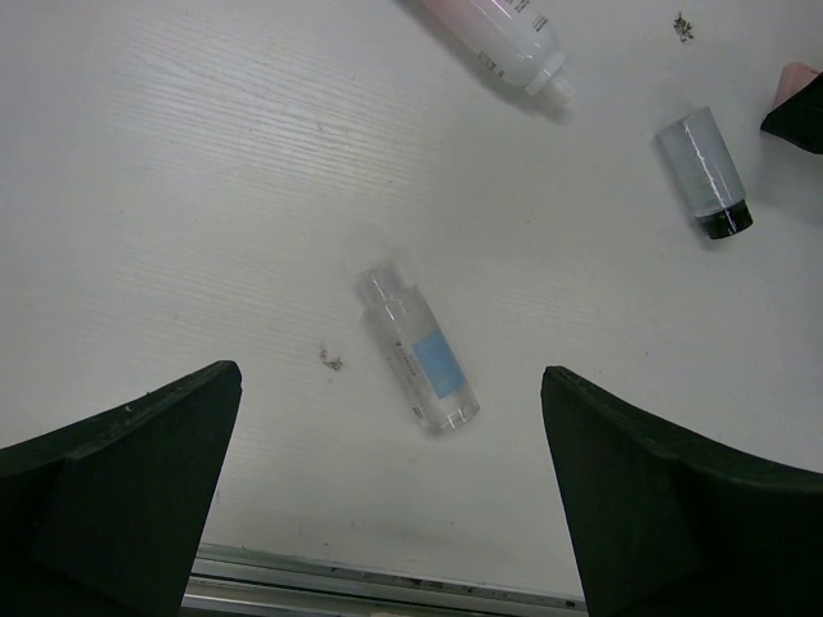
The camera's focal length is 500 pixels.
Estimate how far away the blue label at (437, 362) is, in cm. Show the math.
Physical size ≈ 3.8 cm
Endpoints: (425, 337), (452, 391)
Apparent size = sqrt((452 - 425)^2 + (391 - 337)^2) = 60 px
Depth = focal length * physical size / apparent size = 500 * 3.8 / 60 = 31.7 cm
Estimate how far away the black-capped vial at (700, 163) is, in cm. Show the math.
Physical size ≈ 9.0 cm
Endpoints: (681, 120), (733, 234)
Apparent size = sqrt((733 - 681)^2 + (234 - 120)^2) = 125 px
Depth = focal length * physical size / apparent size = 500 * 9.0 / 125 = 36.0 cm
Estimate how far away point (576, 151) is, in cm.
36.2
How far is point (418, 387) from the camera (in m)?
0.317
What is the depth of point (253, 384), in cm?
33.4
